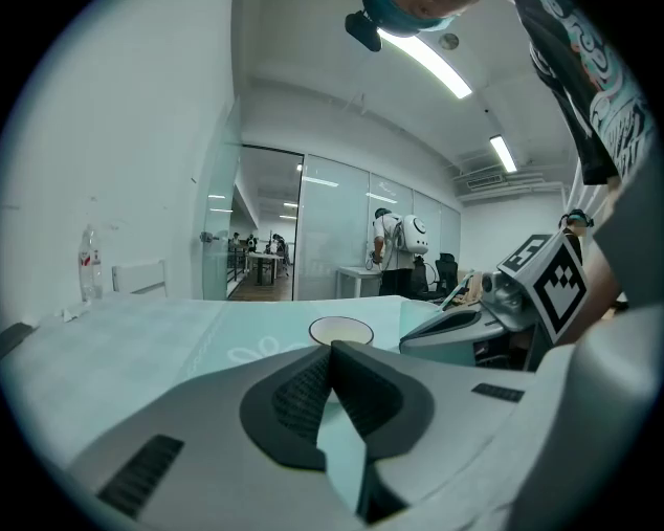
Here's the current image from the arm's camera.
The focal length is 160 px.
Operator: Say the depth of the spot at pixel <243, 129>. Answer in m. Return JSON.
Robot: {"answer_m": 1.52}
Operator: distance camera the spot at pixel <401, 203>
Answer in m. Return JSON.
Robot: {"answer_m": 2.61}
Operator: In this picture, how far from the camera is the spot at pixel <423, 270>, in m? Return JSON.
Robot: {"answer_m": 2.60}
Operator: the camera and the spot at pixel <189, 313> less than 0.1 m apart? Return JSON.
Robot: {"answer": false}
Operator: Looking at this photo, what's the depth of the spot at pixel <243, 181>, in m? Return JSON.
Robot: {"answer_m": 2.50}
Operator: distance camera the spot at pixel <349, 159>
Answer in m. Return JSON.
Robot: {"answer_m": 2.14}
Operator: How much distance separates the camera from the spot at pixel <362, 148>, in m? Return JSON.
Robot: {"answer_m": 2.21}
